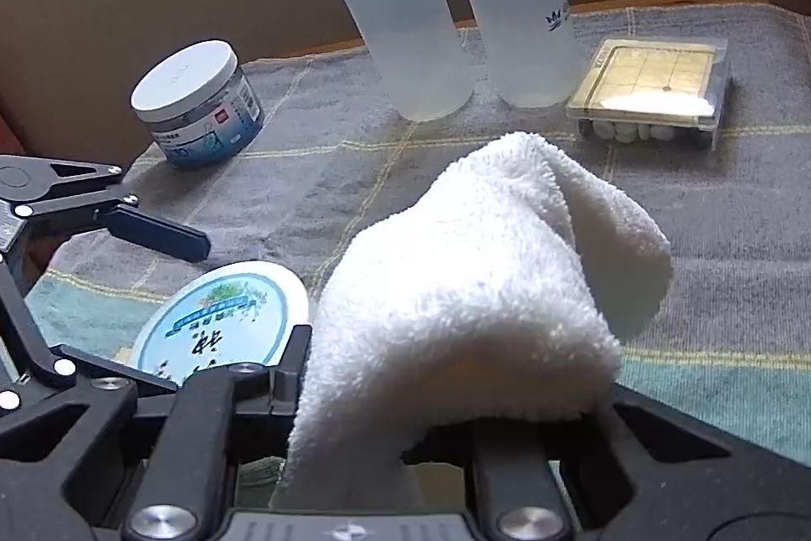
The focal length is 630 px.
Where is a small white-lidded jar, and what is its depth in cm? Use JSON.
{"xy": [200, 108], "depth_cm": 49.8}
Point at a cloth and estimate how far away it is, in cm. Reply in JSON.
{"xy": [767, 338], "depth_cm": 21.7}
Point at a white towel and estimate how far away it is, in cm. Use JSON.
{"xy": [493, 296], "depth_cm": 7.8}
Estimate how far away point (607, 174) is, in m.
0.34
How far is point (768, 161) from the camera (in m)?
0.29
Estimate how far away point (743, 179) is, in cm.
28.8
